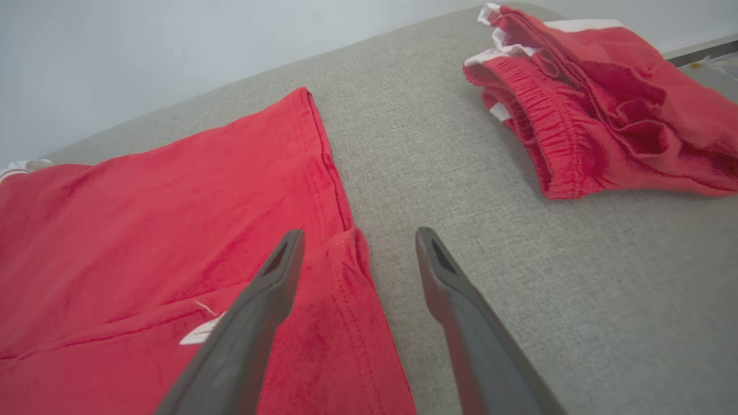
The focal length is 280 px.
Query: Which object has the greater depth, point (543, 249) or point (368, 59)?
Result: Point (368, 59), it's more distant.
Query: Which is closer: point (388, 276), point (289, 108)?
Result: Point (388, 276).
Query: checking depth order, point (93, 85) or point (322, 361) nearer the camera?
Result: It looks like point (322, 361) is nearer.
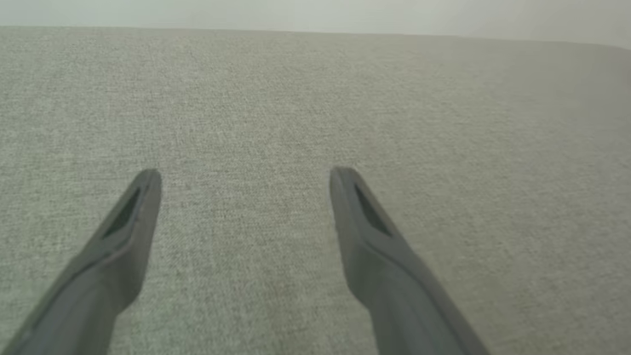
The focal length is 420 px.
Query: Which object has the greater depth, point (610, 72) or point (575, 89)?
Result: Point (610, 72), it's more distant.
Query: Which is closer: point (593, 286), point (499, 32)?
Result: Point (593, 286).
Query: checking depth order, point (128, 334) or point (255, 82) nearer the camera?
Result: It looks like point (128, 334) is nearer.
